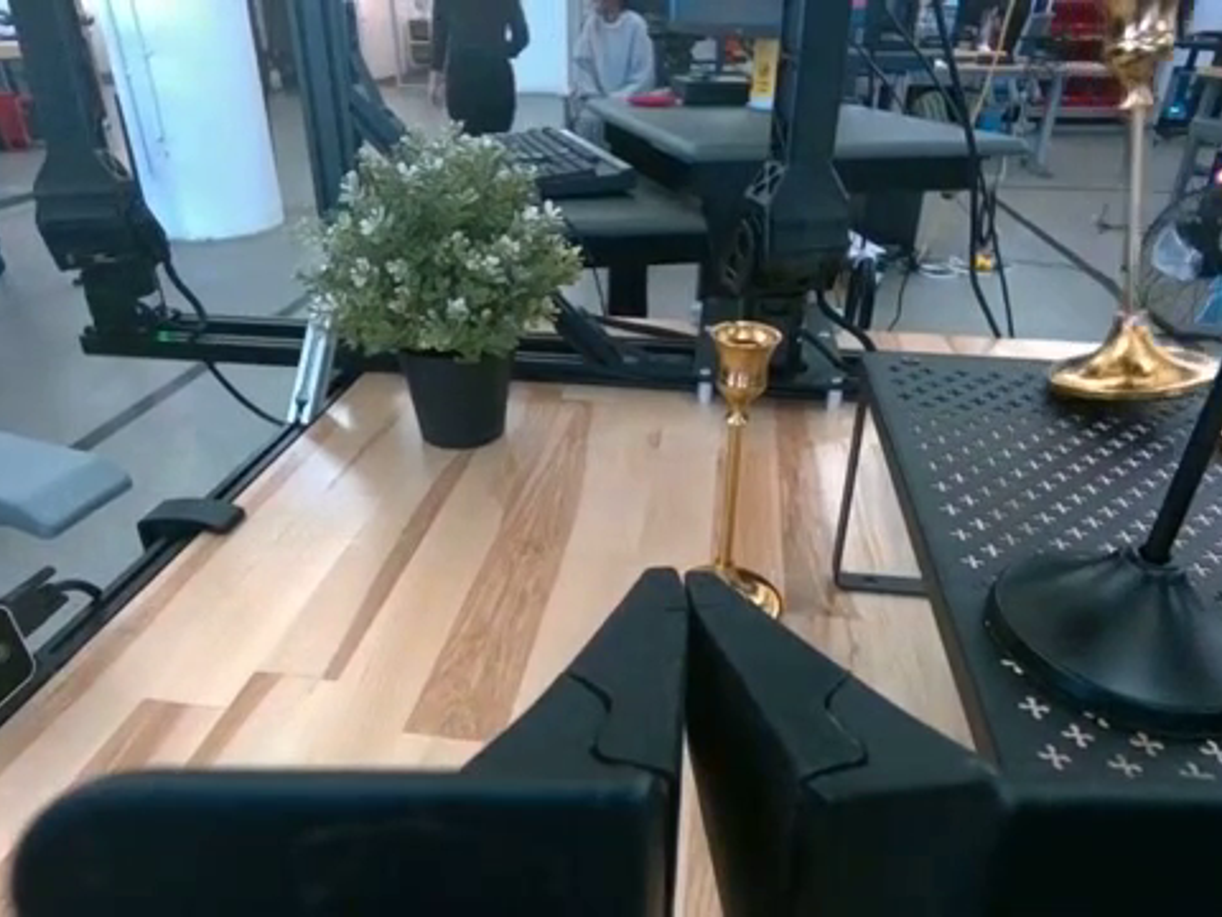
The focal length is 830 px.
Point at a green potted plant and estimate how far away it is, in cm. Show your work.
Pixel: (446, 253)
Opposite edges: (322, 224), (531, 325)
Apparent span = sqrt((531 - 322)^2 + (325 - 224)^2) = 232 px
True span: about 14.8 cm
Depth = focal length * true span / apparent span = 830 * 14.8 / 232 = 52.9 cm
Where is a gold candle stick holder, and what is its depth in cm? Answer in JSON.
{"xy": [1139, 370], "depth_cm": 36.6}
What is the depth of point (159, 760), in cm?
36.9
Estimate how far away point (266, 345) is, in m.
0.78
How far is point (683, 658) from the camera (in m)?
0.08
